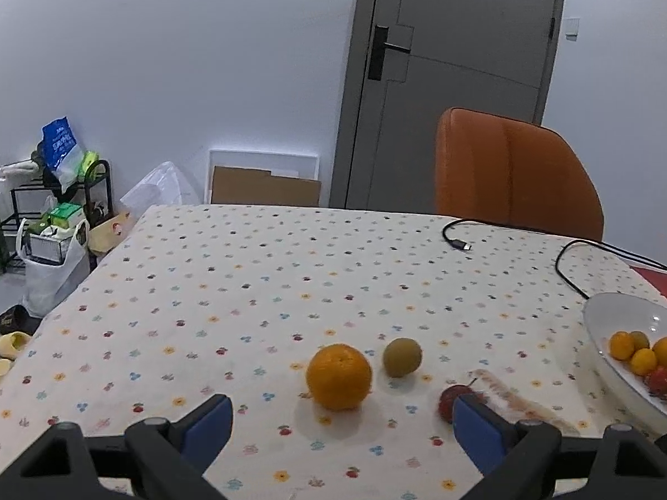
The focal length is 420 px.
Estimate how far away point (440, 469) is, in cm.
21.4
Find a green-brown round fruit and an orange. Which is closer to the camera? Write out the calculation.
Green-brown round fruit: at (403, 356), depth ≈ 26.9 cm
Orange: at (338, 371), depth ≈ 23.0 cm
Comparison: 23.0 < 26.9
Closer: orange
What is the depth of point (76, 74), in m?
1.302
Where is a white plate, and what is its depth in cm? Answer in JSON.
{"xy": [607, 318], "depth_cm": 33.5}
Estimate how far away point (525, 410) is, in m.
0.235
